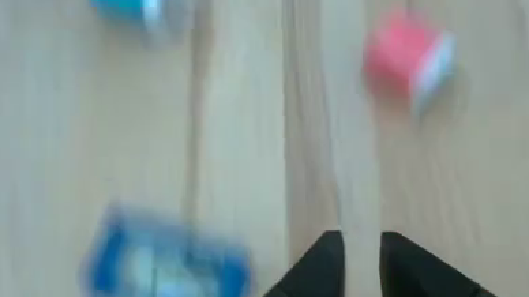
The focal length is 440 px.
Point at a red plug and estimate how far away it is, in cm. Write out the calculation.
Location: (406, 53)
Opposite edges: (391, 96), (426, 24)
Span in pixels = √((426 - 391)² + (96 - 24)²) = 80 px
Real span ≈ 4.0 cm
Depth = focal length · real span / span in pixels = 440 · 4.0 / 80 = 22.0 cm
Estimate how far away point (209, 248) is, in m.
0.200
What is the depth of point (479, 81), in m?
0.240
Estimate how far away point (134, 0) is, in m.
0.203
